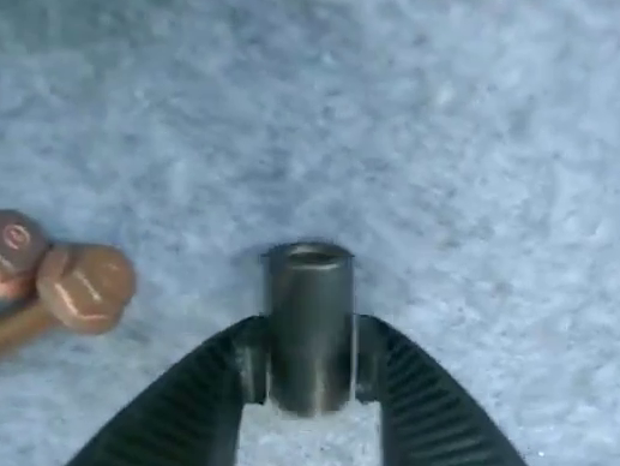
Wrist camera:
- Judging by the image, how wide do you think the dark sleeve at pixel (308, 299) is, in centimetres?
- about 1.7 cm
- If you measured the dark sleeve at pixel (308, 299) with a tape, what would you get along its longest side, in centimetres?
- about 3.6 cm
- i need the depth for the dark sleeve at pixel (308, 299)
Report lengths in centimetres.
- about 10.4 cm
